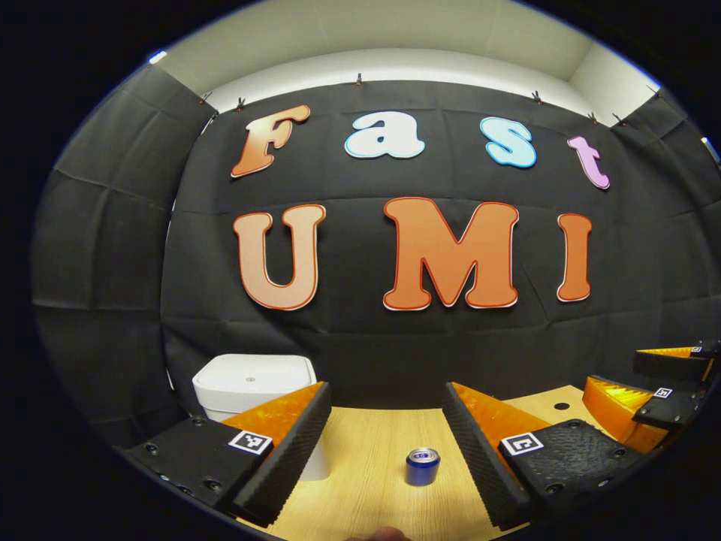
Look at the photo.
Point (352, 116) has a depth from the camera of 0.705 meters.
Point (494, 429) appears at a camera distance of 0.072 meters.
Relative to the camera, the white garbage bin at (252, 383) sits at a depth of 0.347 meters.
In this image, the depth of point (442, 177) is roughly 0.630 meters.
